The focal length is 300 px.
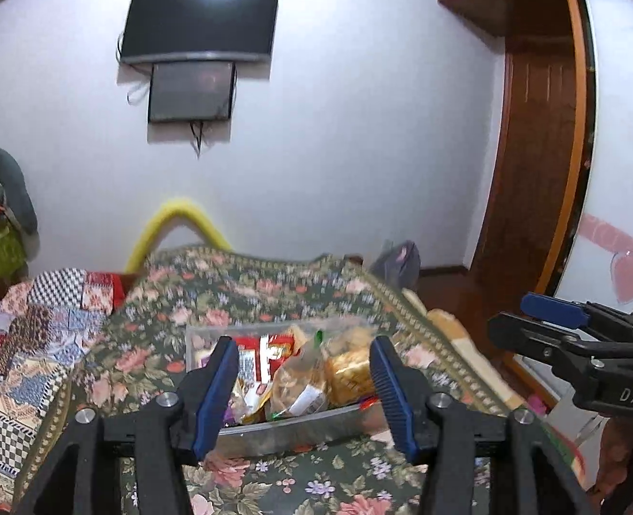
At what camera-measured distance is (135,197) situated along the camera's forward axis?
4.130 ft

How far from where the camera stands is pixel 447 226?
208.2 cm

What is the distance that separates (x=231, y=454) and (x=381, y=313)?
16.85 inches

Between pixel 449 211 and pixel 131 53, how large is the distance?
2232 mm

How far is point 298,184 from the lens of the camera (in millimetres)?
1561

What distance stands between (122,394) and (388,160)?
1.732 metres

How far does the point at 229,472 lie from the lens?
246 millimetres

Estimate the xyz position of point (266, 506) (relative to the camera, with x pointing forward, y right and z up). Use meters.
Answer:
(0.212, -0.048, -0.246)

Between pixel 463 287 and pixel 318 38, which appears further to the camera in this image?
pixel 463 287

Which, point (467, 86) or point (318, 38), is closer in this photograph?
point (318, 38)

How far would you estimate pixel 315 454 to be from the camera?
0.929 ft

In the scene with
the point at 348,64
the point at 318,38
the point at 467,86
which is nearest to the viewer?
the point at 318,38

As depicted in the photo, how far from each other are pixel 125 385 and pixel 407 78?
1.918 meters

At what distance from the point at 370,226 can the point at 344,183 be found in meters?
0.349

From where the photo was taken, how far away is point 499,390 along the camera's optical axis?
40.0cm

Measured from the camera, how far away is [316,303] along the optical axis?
649 mm

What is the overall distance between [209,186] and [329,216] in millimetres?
703

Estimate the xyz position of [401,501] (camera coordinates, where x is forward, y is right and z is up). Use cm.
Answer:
(22.7, 9.6, -26.0)

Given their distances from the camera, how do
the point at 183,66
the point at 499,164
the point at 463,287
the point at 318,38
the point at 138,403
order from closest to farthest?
the point at 138,403 → the point at 183,66 → the point at 318,38 → the point at 499,164 → the point at 463,287

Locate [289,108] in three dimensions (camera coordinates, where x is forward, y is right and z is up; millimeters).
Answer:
(1370, -132, 764)

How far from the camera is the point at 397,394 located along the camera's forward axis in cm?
8.5

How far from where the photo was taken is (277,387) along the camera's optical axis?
28.1cm

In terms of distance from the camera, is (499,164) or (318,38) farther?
(499,164)
